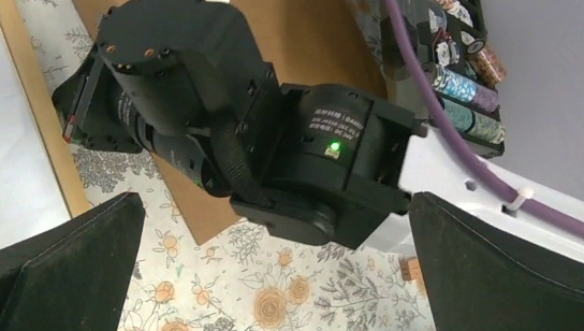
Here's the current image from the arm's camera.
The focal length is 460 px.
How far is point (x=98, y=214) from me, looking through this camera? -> 0.116 metres from the camera.
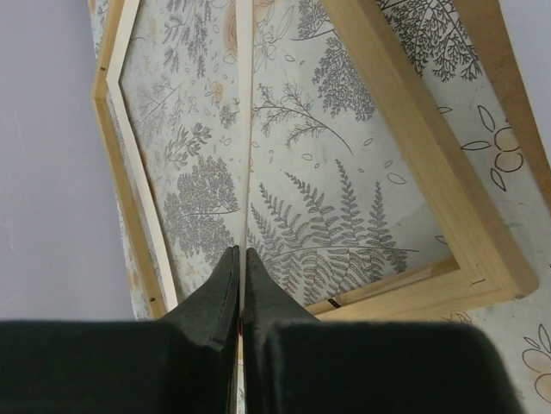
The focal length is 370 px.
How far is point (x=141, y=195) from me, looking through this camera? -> 0.458 metres from the camera.
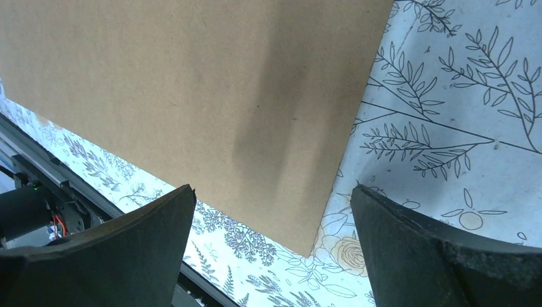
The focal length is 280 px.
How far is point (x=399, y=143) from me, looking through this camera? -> 0.133 metres from the camera.
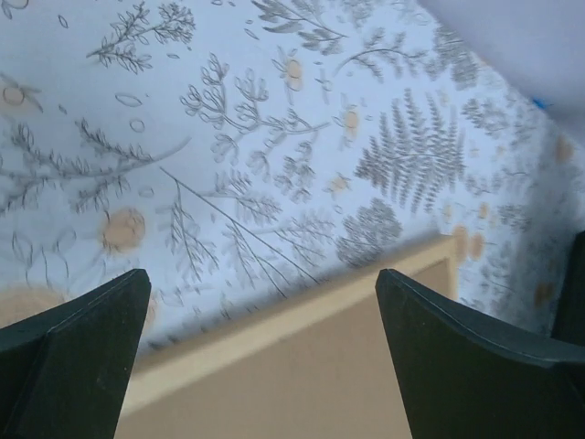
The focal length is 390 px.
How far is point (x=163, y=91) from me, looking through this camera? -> 0.180 metres from the camera.
